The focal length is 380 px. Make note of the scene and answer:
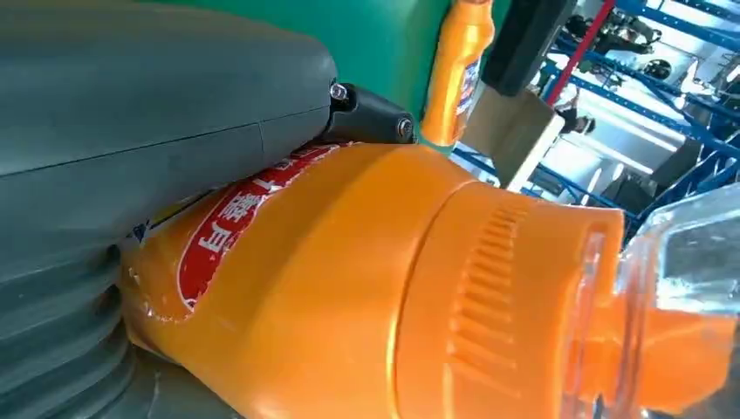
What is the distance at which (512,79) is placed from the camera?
3.020 ft

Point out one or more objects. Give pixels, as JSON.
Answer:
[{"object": "bottle", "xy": [349, 298]}]

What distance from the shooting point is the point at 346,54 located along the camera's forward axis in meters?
0.399

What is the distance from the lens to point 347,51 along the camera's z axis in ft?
1.300
